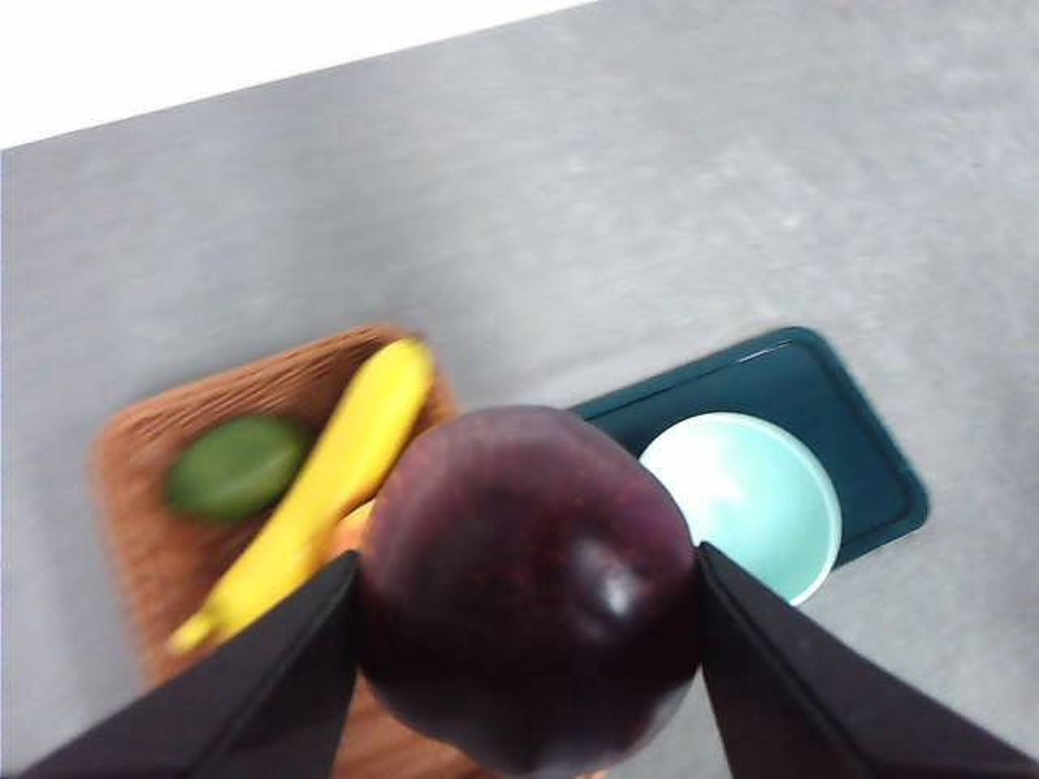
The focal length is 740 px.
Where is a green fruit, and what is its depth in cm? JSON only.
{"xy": [234, 464], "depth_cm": 41.3}
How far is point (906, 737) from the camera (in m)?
0.07
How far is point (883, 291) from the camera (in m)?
0.57
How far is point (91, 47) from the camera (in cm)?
51.3
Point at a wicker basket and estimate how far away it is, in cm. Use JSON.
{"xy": [140, 486], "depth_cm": 41.5}
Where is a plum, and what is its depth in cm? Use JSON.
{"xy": [530, 585], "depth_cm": 9.4}
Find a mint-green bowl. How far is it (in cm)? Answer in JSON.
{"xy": [749, 495], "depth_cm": 48.1}
